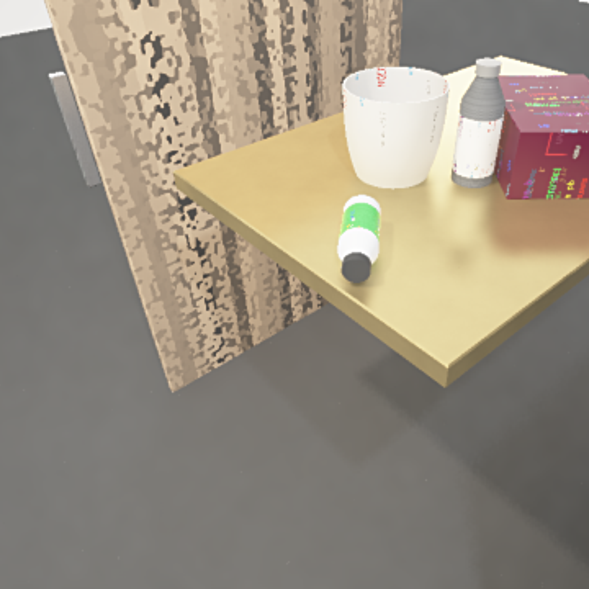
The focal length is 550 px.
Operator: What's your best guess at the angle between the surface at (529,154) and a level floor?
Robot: 90 deg.
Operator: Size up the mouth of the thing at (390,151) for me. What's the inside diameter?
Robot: 13.0 cm.
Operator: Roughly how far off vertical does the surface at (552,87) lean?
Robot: 90 deg.
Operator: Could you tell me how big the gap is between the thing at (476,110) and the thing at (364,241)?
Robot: 15.1 cm.
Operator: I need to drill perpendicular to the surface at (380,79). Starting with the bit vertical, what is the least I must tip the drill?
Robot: 89 deg.
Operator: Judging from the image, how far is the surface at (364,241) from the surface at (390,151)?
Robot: 17.3 cm.
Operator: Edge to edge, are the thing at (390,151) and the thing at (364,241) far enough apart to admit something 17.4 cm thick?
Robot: No.
